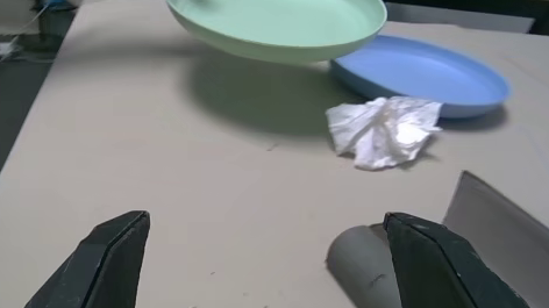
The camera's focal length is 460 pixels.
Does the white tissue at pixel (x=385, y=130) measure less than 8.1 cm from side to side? Yes
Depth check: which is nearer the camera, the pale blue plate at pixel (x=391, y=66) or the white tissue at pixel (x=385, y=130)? The white tissue is in front.
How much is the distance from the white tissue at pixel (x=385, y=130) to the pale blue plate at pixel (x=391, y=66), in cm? Somewhere around 21.4 cm.
